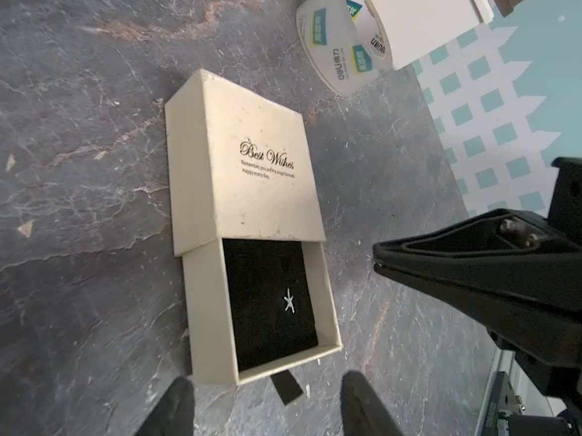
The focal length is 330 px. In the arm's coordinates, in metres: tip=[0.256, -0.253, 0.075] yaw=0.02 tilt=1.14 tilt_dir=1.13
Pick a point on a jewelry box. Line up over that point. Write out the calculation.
Jewelry box: at (244, 165)
Spot straight below the gripper: (157, 394)
Offset right in the image ≈ 0.011 m
Offset up in the image ≈ 0.092 m
Image right, in the arm's axes = (cos(yaw), sin(yaw)) = (cos(0.02), sin(0.02)) = (1.000, 0.020)
Image up, in the arm's axes = (-sin(yaw), cos(yaw)) = (-0.020, 1.000)
Move = offset right × image right + offset up × image up = 0.011 × (1.000, 0.020) + 0.092 × (-0.020, 1.000) = (0.009, 0.092) m
Target = tip + move = (0.256, -0.253) + (0.009, 0.092) = (0.265, -0.161) m
Distance to move = √(0.009² + 0.092²) = 0.092 m
Lined up before the move (within 0.02 m)? 0.092 ≥ 0.02, so no
